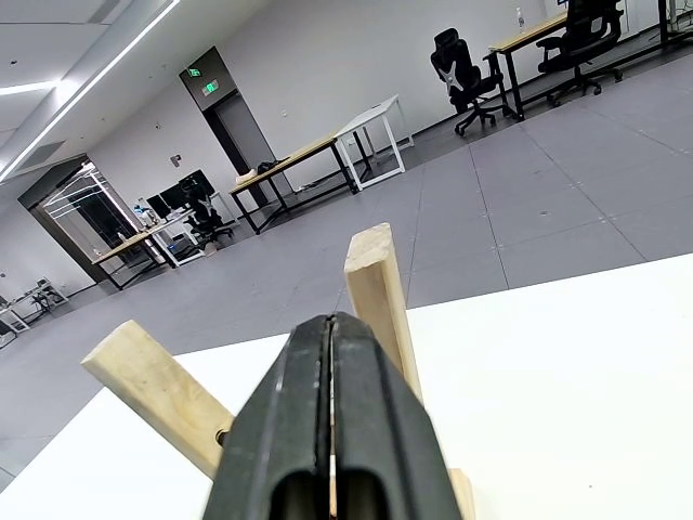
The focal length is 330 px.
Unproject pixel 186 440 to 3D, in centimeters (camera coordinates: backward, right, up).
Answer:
(-21.3, -9.9, -9.7)

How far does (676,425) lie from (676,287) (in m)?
0.151

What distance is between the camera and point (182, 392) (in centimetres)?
22.3

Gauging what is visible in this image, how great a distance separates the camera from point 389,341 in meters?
0.124

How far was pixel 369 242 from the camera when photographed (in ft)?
0.427

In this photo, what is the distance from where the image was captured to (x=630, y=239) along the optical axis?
3.986 feet

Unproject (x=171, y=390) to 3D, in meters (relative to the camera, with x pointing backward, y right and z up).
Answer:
(-0.218, -0.111, -0.066)

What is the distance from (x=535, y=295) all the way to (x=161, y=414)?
385 mm

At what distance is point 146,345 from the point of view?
0.219 m

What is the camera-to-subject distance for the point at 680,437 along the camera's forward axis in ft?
0.726

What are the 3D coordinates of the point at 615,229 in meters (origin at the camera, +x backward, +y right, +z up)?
(-1.291, 1.080, 0.239)

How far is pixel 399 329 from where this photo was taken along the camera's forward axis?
122 mm

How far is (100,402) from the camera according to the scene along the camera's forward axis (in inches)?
28.78

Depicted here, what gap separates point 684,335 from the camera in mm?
271

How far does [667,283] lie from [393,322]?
35.8 cm
